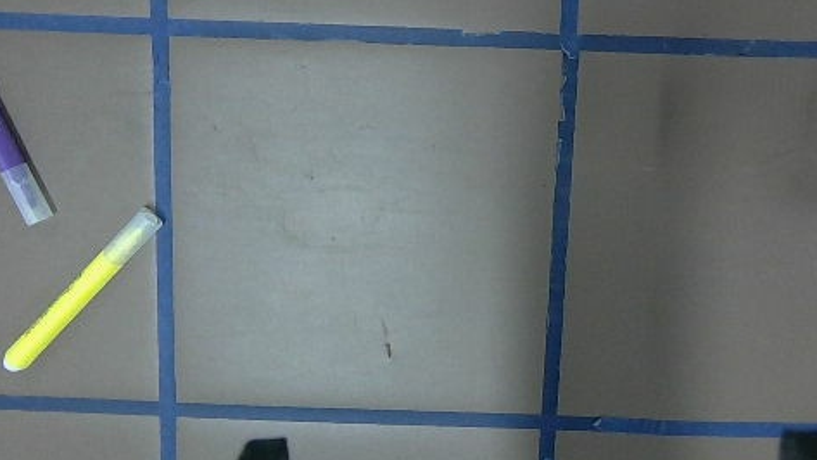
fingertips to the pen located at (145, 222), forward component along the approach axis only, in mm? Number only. 320
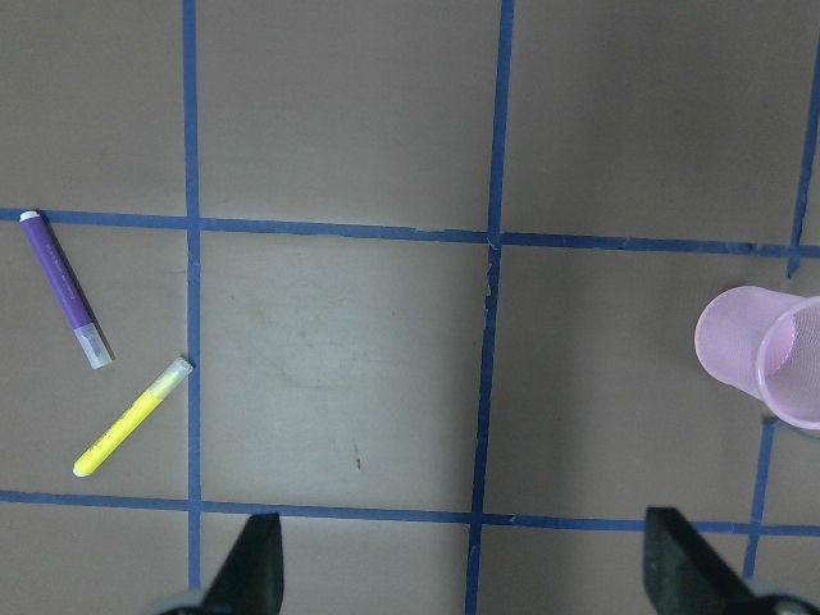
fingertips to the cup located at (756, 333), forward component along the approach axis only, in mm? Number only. 244
